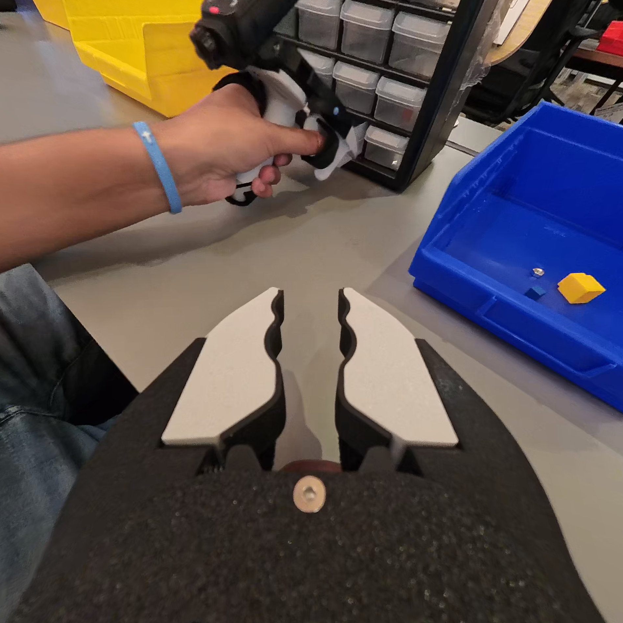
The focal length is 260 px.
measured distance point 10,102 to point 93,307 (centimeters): 45.6
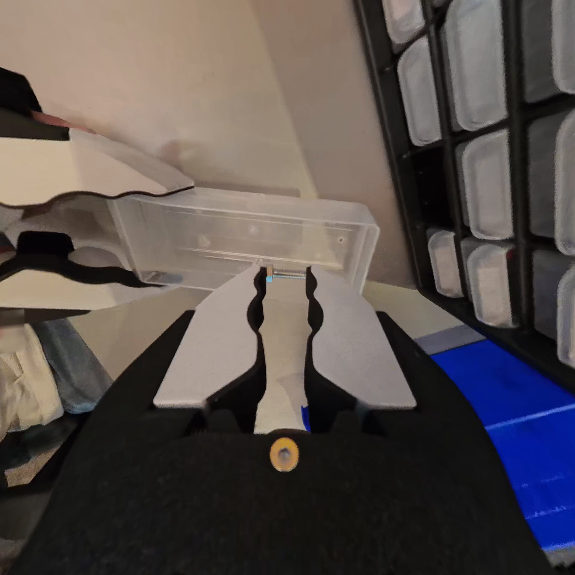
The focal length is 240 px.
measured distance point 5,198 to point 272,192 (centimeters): 16.5
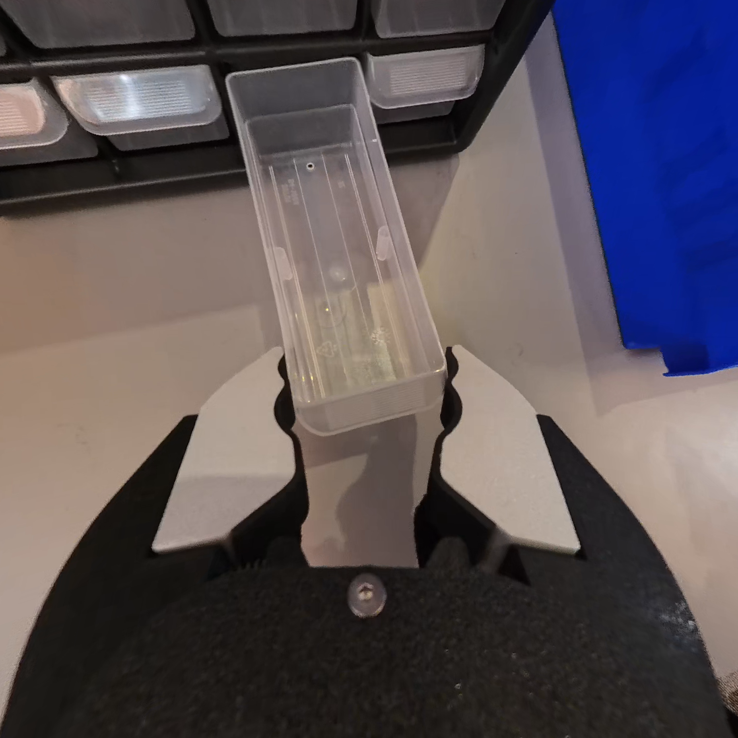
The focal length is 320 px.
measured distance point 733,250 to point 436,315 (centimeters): 13.6
